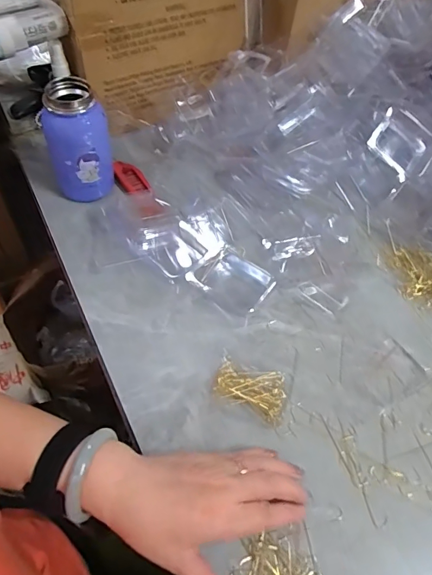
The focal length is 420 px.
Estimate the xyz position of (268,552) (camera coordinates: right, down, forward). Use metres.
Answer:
(0.042, 0.211, 0.352)

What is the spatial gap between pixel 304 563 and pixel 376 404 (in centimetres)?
15.9

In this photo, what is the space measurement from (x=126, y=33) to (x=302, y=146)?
0.275 metres

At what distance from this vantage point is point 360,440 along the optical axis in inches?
16.19

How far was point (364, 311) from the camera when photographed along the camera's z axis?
1.616 feet

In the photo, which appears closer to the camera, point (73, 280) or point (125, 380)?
point (125, 380)

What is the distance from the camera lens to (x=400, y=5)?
625 mm

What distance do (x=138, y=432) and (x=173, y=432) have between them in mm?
33

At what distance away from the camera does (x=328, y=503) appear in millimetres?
378

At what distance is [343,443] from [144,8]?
0.557 meters

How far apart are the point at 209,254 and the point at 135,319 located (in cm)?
11.7

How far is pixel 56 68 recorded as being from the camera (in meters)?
0.547

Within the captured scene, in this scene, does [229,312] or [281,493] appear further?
[229,312]

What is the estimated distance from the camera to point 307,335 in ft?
1.536

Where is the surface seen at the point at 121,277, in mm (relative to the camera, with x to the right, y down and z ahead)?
(-110, -12, 482)

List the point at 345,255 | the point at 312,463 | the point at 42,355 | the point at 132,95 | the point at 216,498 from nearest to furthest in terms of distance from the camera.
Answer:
the point at 216,498 < the point at 312,463 < the point at 345,255 < the point at 132,95 < the point at 42,355

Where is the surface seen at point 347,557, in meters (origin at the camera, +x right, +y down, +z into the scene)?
(0.106, 0.218, 0.358)

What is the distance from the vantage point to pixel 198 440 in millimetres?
400

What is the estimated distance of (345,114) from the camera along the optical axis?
552 mm

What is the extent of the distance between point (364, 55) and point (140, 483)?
23.59 inches

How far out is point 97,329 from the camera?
18.05 inches

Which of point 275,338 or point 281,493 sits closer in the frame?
point 281,493

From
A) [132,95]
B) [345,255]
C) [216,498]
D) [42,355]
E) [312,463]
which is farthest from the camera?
[42,355]
